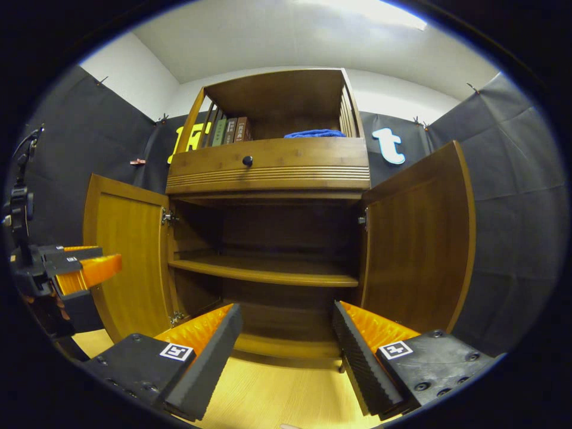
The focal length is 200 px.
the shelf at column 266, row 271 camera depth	510 mm
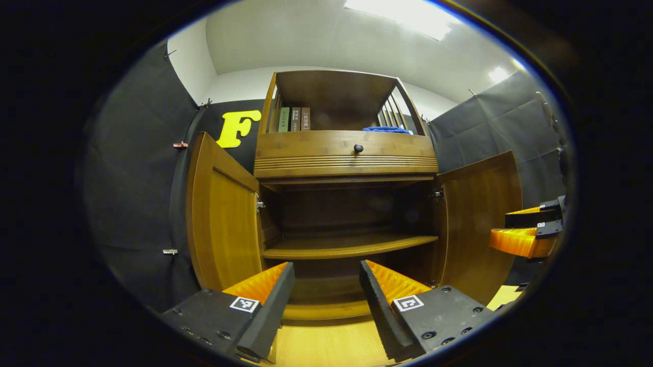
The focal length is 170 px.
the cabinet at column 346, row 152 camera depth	429 mm
